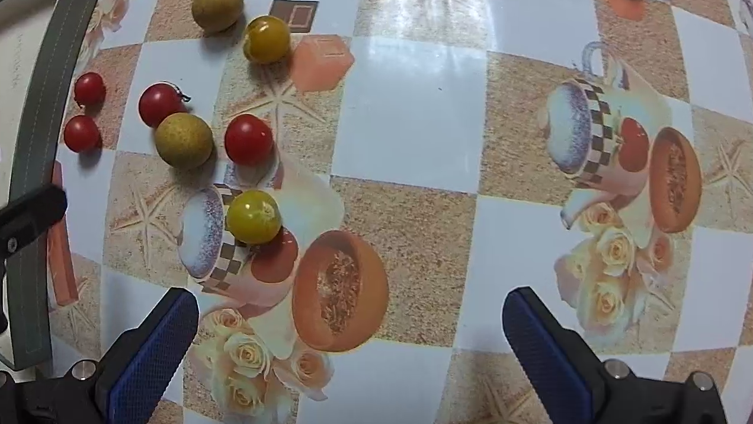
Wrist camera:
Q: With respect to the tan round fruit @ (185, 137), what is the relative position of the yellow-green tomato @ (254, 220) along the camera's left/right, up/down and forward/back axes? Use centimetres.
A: right: 3.3, down: 3.4, back: 0.4
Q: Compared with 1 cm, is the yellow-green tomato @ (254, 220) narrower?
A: no
